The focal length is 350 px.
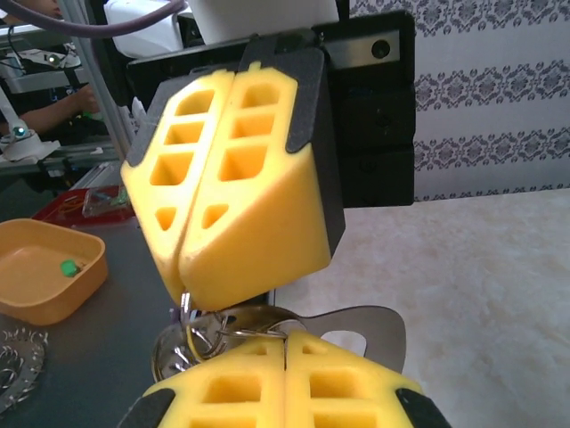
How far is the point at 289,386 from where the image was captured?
65mm

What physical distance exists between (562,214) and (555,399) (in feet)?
1.300

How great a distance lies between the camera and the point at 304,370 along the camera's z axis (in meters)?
0.071

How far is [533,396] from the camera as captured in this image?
379mm

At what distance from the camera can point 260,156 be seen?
8.3 centimetres

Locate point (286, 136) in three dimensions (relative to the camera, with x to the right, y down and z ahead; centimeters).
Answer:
(0.0, -1.9, 8.0)

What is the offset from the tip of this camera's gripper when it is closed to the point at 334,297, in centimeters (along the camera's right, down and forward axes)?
(7.4, 8.5, 43.8)

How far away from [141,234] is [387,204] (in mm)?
685

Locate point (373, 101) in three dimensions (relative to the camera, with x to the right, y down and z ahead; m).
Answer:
(0.030, -0.040, 0.120)

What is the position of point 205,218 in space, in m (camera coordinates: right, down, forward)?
(-0.017, 0.000, 0.074)

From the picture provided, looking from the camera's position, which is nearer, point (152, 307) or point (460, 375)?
point (460, 375)

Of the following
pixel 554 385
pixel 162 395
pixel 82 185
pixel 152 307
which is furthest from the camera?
pixel 82 185

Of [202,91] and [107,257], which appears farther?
[107,257]

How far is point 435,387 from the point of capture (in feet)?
1.309

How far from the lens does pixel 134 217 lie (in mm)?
787

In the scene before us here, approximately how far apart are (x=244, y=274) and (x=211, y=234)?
0.012m

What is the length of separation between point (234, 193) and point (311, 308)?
466 millimetres

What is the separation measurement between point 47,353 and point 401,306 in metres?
0.511

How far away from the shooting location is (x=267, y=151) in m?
0.079

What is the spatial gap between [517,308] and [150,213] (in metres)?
0.543

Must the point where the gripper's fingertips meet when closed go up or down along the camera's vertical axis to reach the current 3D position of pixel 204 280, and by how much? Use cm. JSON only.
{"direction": "up", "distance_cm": 2.3}

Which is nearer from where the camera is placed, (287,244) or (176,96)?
(287,244)

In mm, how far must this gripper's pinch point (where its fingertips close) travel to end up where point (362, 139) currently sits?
78

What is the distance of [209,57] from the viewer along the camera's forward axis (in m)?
0.121

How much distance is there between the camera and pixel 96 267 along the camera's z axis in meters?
0.573

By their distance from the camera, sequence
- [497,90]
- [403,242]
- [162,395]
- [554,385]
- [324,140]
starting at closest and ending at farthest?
[162,395] < [324,140] < [554,385] < [403,242] < [497,90]

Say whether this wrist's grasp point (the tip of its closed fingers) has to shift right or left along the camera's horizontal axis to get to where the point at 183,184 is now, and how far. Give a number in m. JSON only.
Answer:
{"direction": "left", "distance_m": 0.024}
